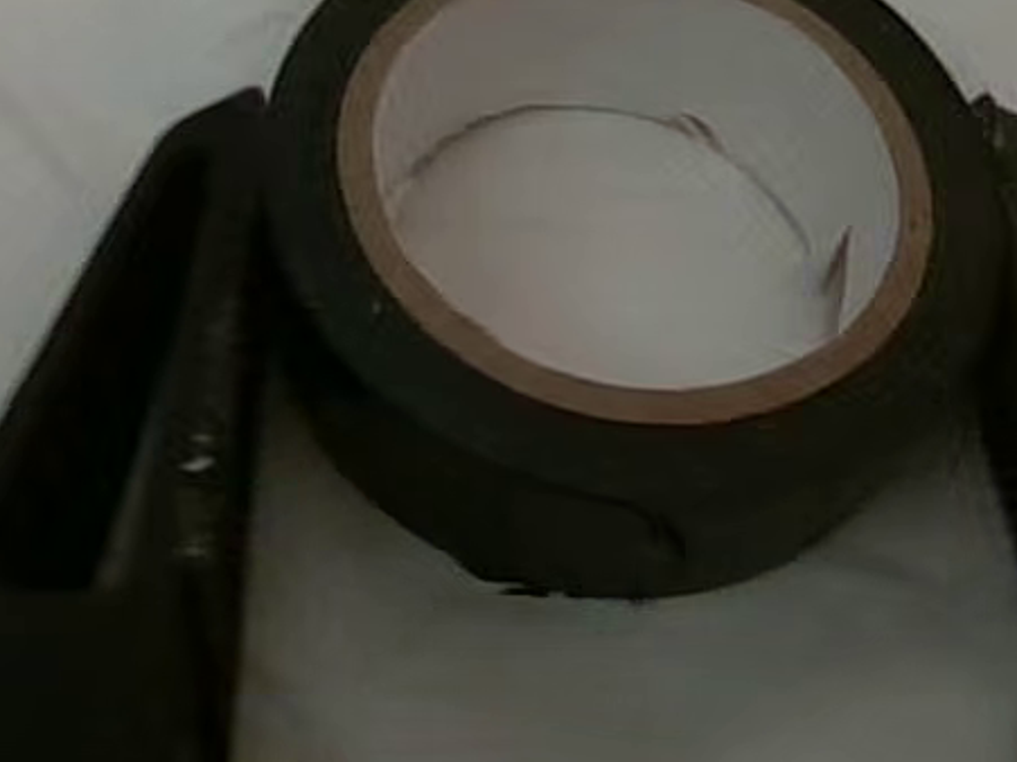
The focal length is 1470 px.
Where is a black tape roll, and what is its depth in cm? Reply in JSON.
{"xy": [589, 485], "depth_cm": 9.0}
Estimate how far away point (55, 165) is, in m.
0.122
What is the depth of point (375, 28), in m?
0.109
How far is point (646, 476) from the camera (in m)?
0.090
